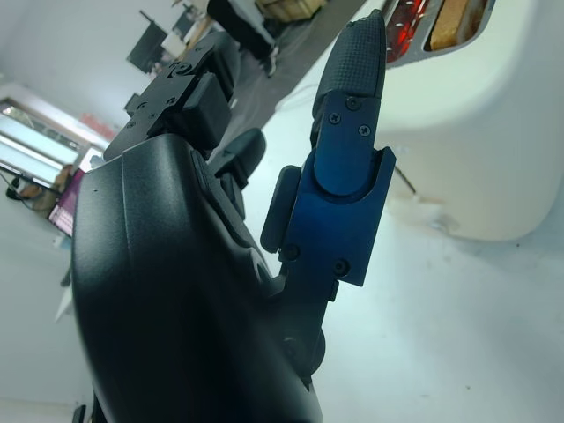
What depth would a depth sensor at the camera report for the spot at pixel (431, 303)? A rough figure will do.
0.21 m
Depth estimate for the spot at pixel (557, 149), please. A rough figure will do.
0.15 m
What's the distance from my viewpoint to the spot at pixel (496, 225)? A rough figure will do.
0.18 m
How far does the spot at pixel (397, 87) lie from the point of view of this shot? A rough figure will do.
0.14 m
